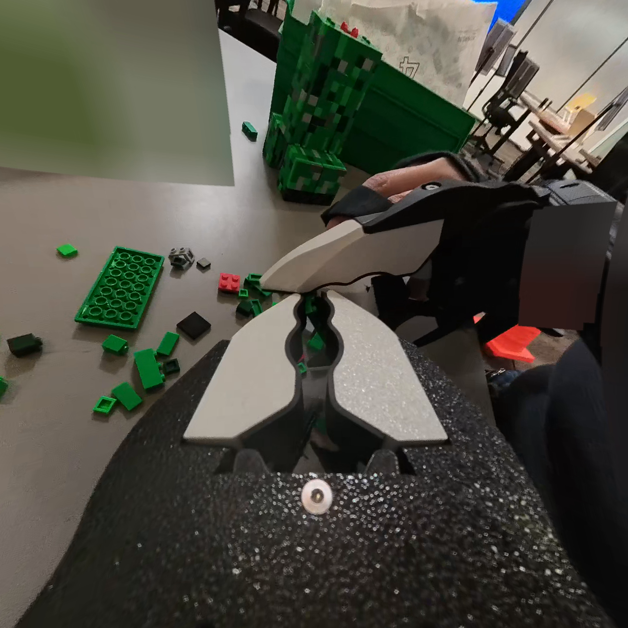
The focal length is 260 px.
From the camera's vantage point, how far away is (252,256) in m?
0.246

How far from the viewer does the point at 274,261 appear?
0.254m

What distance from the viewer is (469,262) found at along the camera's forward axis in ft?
0.464

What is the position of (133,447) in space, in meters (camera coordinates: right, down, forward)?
(-0.042, 0.031, 0.061)

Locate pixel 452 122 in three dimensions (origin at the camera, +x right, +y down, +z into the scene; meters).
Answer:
(0.193, -0.268, 0.368)

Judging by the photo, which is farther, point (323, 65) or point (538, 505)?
point (323, 65)

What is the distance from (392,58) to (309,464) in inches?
21.66

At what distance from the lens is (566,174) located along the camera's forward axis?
281.8 cm

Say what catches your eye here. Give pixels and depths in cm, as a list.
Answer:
- red brick (229,282): 21.3 cm
- grey table (85,210): 20.4 cm
- upside-down green plate (120,288): 17.8 cm
- green studded plate (310,305): 13.3 cm
- built green pixelated model (319,112): 27.2 cm
- black tile (193,325): 18.5 cm

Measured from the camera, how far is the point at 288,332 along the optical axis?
0.098m

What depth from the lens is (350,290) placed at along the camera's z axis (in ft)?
0.898

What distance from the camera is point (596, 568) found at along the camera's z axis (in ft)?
0.640

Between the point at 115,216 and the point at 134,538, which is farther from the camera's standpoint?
the point at 115,216

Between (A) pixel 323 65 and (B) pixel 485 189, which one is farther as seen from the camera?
(A) pixel 323 65

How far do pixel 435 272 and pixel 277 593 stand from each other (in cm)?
15.6

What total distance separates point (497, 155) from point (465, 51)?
17.512ft

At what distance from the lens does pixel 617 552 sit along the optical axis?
185 millimetres

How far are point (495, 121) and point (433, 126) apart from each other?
4.694 m
